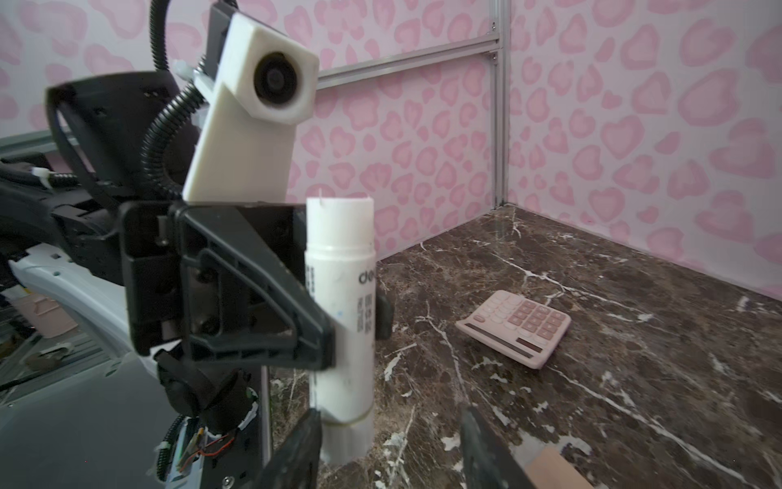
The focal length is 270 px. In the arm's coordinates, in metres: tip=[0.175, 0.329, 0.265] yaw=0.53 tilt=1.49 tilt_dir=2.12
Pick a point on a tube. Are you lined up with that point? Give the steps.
Tube: at (340, 258)
Going straight down, the gripper lands: below the image
Error right in the image ≈ -0.006 m
Error up in the image ≈ 0.018 m
Image right, in the arm's axes = (cos(yaw), sin(yaw)) = (cos(0.53), sin(0.53)) = (0.863, 0.506)
Image up, in the arm's axes = (-sin(yaw), cos(yaw)) = (-0.506, 0.863)
Move = error right × image right + error up × image up = -0.006 × (0.863, 0.506) + 0.018 × (-0.506, 0.863) = (-0.014, 0.012) m
Goal = tip + move = (0.175, 0.329) + (-0.014, 0.012) = (0.161, 0.341) m
Distance to move = √((-0.014)² + 0.012²) = 0.018 m
Lined up (within 0.02 m)? 0.018 < 0.02, so yes
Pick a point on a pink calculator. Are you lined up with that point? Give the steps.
Pink calculator: at (514, 324)
Going straight down, the gripper lands: below the image
Error right in the image ≈ 0.141 m
Error up in the image ≈ 0.236 m
Image right, in the arm's axes = (cos(yaw), sin(yaw)) = (cos(0.53), sin(0.53)) = (0.863, 0.506)
Image up, in the arm's axes = (-sin(yaw), cos(yaw)) = (-0.506, 0.863)
Move = error right × image right + error up × image up = 0.141 × (0.863, 0.506) + 0.236 × (-0.506, 0.863) = (0.002, 0.275) m
Goal = tip + move = (0.175, 0.329) + (0.002, 0.275) = (0.177, 0.604) m
Distance to move = √(0.002² + 0.275²) = 0.275 m
Lined up (within 0.02 m)? 0.275 ≥ 0.02, so no
